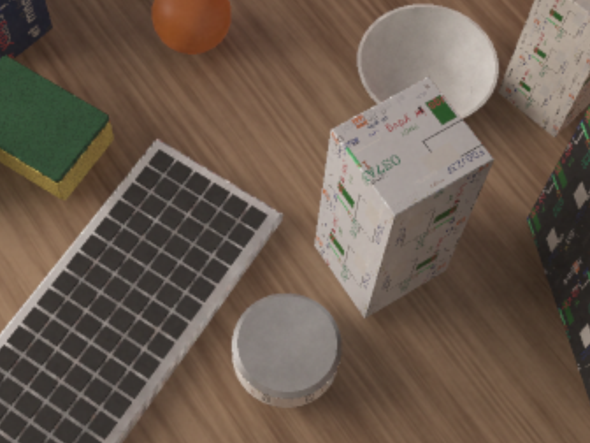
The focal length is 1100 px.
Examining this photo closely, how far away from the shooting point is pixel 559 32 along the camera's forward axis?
2.844ft

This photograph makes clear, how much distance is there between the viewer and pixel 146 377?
2.791 feet

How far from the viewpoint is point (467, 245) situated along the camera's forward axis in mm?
926

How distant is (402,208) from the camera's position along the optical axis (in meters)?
0.716

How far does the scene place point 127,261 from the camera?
0.889 meters

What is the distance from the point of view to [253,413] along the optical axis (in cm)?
85.9

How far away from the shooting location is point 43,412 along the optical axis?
0.836 meters

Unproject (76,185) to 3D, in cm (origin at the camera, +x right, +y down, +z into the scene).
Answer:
(-18.7, -3.1, 93.0)

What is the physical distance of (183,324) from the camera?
86.9 centimetres

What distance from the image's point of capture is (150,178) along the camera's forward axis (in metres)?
0.921
